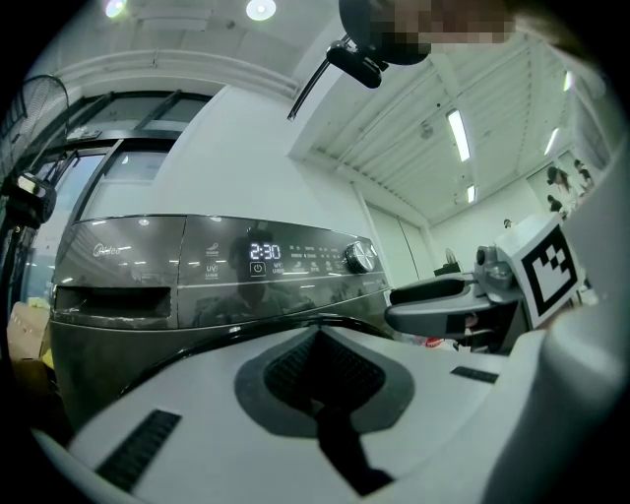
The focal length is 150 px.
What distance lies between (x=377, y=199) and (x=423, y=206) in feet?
6.26

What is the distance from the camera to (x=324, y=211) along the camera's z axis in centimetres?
154.8

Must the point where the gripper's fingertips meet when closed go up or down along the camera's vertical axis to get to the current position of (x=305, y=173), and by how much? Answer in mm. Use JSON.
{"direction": "up", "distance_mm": 968}

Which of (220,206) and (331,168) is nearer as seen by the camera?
(220,206)

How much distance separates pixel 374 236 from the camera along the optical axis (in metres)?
1.96

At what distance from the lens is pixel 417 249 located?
3.26m

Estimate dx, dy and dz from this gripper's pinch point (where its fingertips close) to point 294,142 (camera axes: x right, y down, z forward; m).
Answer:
(-0.272, -1.465, 1.541)

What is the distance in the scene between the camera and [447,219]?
3709 millimetres

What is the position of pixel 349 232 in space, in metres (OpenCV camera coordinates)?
(0.395, -0.216, 1.662)

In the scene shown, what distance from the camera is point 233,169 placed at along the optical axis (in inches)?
43.01

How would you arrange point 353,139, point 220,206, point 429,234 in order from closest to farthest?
1. point 220,206
2. point 353,139
3. point 429,234

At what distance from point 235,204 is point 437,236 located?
5609 millimetres

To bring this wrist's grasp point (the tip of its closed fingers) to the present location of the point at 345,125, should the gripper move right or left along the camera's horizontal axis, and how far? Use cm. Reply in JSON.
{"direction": "right", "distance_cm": 37.0}

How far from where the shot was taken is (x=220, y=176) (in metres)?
1.00

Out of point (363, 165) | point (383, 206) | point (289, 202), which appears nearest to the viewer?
point (289, 202)

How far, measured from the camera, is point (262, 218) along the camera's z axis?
1.10 meters

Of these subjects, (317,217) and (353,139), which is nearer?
(317,217)

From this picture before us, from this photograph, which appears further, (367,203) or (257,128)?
(367,203)

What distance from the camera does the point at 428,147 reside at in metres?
1.80

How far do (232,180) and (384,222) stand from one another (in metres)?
2.48

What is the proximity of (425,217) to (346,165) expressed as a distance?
11.432 feet

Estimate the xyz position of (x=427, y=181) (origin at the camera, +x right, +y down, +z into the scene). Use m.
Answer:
(2.401, -1.502, 2.559)

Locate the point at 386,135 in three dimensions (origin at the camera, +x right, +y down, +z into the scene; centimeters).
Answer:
(101.2, -166.4, 167.9)

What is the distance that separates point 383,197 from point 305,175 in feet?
6.07

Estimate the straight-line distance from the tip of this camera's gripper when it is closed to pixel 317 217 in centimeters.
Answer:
140.0

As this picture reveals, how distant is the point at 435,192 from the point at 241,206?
13.338ft

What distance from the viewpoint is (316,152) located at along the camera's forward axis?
5.623 feet
